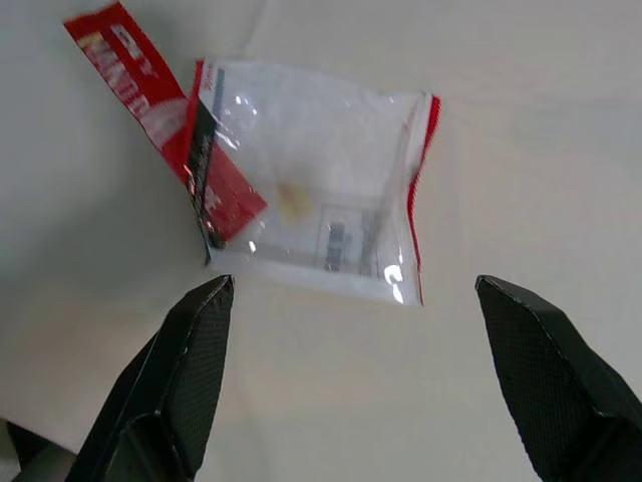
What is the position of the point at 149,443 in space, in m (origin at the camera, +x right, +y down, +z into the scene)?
(-0.028, 0.033, 0.065)

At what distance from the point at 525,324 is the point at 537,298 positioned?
11 millimetres

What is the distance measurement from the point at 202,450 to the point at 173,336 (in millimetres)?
22

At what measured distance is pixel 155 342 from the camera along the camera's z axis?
76 millimetres

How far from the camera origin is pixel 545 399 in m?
0.074

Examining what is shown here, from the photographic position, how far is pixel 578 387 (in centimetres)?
6.6

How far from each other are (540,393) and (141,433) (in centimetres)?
7.0

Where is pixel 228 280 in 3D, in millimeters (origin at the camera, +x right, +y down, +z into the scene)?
(-24, 12, 106)

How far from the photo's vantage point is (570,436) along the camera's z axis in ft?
0.223

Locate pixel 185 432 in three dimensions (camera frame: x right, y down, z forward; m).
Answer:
(-0.023, 0.034, 0.070)

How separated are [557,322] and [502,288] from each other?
0.019m

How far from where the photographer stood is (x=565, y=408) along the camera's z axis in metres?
0.069

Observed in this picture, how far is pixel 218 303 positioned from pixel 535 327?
68 millimetres

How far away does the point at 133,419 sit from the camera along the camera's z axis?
0.062m

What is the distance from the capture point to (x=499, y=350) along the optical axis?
97mm

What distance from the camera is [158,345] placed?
7.5 cm

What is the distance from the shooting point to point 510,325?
0.090 m

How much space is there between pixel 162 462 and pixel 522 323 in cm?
7.3
